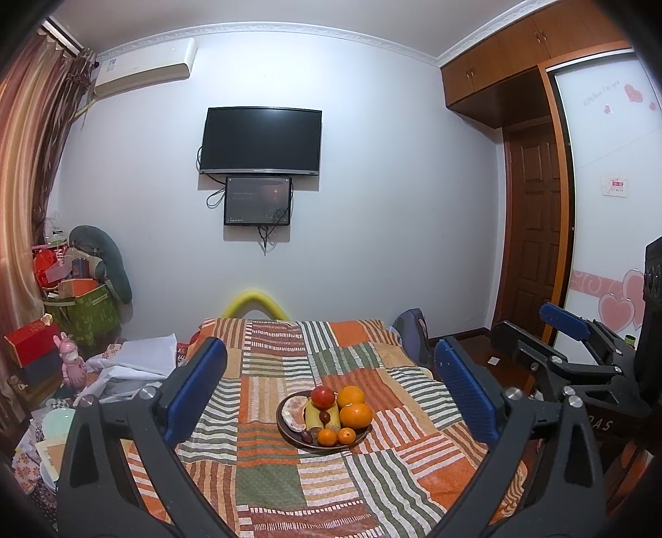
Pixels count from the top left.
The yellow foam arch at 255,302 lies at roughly 152.7 cm from the camera.
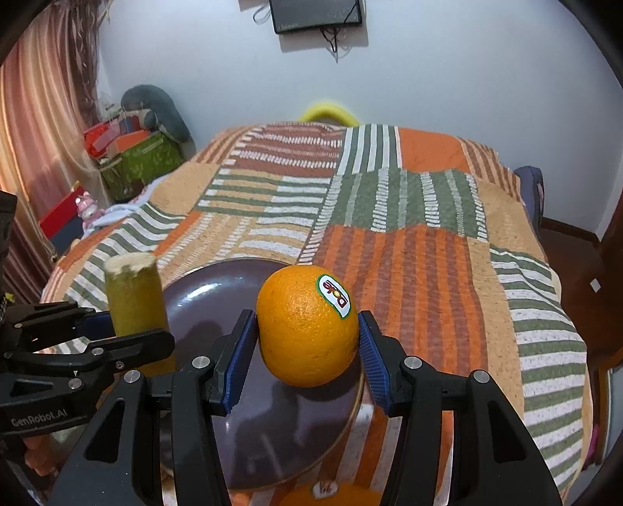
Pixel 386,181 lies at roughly 30.0 cm from the camera.
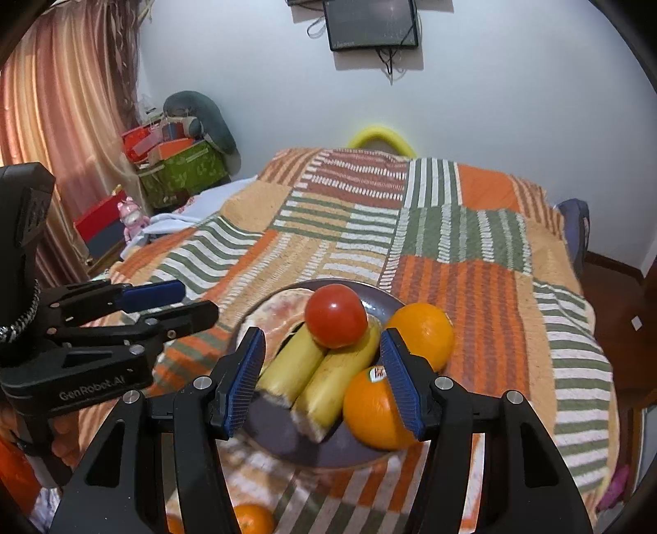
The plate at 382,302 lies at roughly 25.2 cm from the camera.
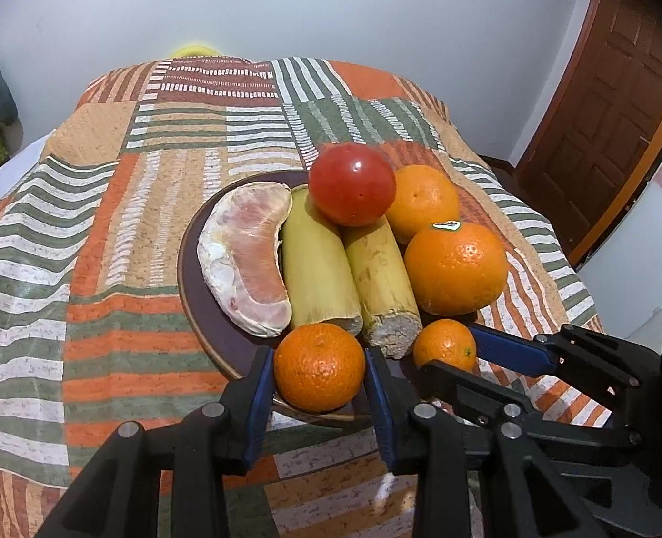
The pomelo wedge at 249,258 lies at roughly 14.5 cm from the camera.
